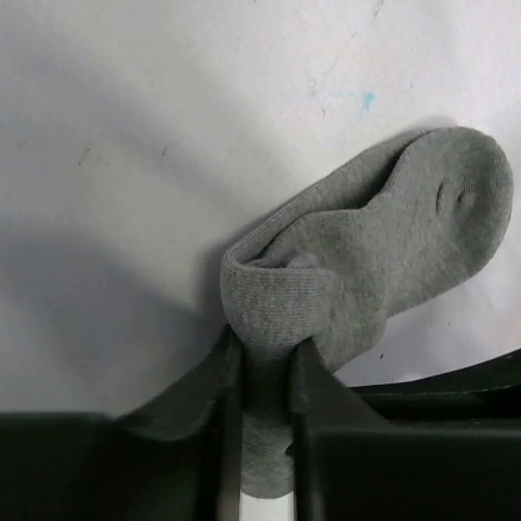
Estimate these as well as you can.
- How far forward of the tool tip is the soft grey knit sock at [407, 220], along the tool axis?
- 57 millimetres ahead.
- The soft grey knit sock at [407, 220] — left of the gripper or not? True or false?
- False.
